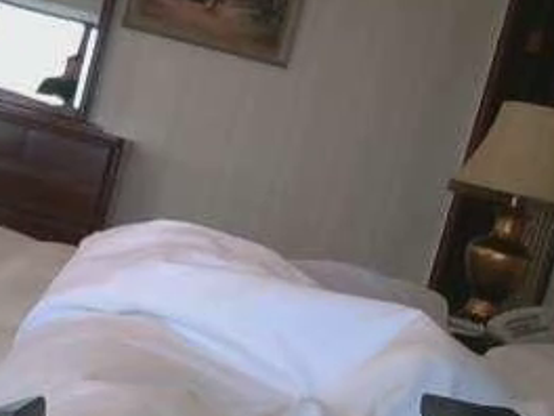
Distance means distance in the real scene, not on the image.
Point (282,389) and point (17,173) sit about 303 centimeters from each other.
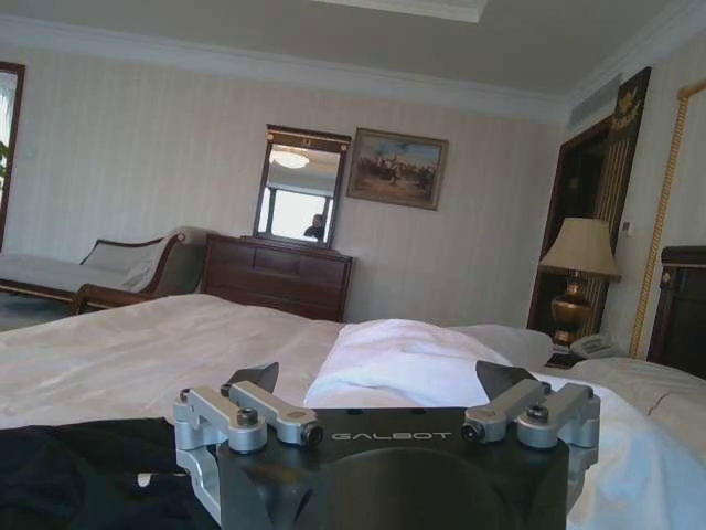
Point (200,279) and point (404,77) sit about 238 centimeters from each other.
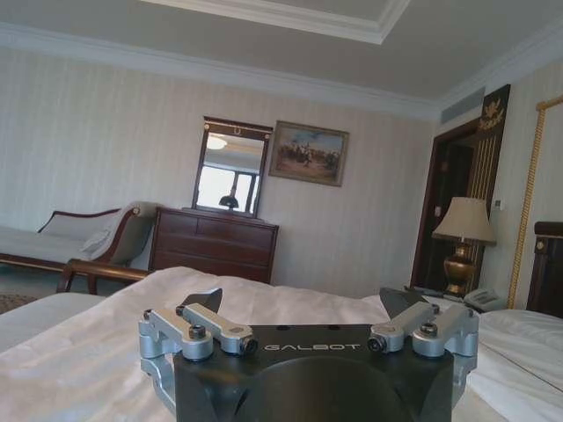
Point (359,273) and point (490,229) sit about 156 centimeters from each other.
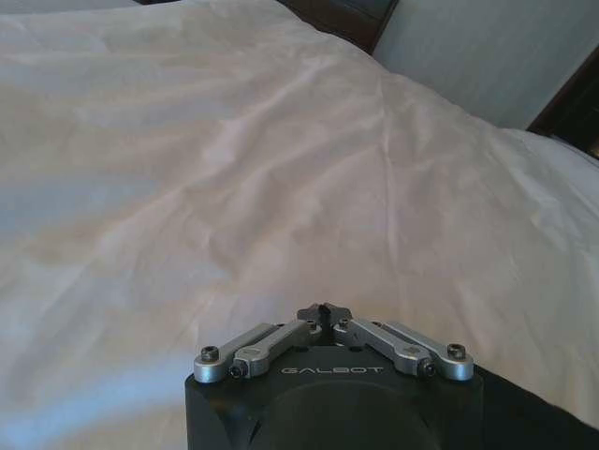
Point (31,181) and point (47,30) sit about 24 centimeters from each other.
